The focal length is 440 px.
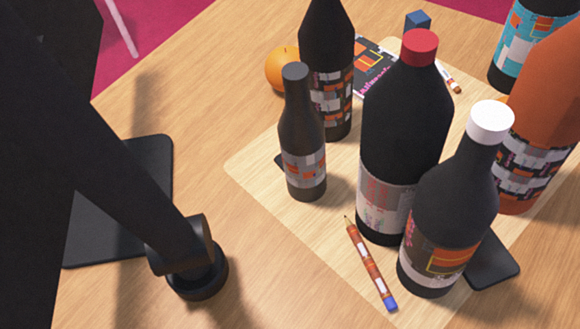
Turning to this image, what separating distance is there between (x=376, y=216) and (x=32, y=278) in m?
0.375

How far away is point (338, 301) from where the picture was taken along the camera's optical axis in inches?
21.81

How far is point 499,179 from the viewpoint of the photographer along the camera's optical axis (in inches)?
21.88

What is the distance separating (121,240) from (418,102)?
0.457 m

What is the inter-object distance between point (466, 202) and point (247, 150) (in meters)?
0.402

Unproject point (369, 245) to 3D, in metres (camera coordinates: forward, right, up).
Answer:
(0.594, 0.109, -0.111)

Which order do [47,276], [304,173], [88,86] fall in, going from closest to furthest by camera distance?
[47,276] → [304,173] → [88,86]

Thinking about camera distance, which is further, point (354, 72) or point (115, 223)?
point (354, 72)

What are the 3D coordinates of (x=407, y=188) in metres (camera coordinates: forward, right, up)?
(0.468, 0.127, -0.025)

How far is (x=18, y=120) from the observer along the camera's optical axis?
0.723ft

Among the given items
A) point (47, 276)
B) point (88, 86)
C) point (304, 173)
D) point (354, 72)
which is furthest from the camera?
point (354, 72)

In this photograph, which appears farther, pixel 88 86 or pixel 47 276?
pixel 88 86

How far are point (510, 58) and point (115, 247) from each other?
0.657m

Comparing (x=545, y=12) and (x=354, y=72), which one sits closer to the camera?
(x=545, y=12)

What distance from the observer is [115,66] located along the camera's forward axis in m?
1.871

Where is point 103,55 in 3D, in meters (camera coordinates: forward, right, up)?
(1.921, -0.823, 0.482)

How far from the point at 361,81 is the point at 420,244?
1.252ft

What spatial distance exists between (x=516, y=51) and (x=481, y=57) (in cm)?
12.4

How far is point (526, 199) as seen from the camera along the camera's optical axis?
56.7cm

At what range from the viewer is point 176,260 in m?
0.491

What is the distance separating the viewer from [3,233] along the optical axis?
38.8cm

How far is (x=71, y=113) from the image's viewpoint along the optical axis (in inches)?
9.53

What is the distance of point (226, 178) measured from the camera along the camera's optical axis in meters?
0.680
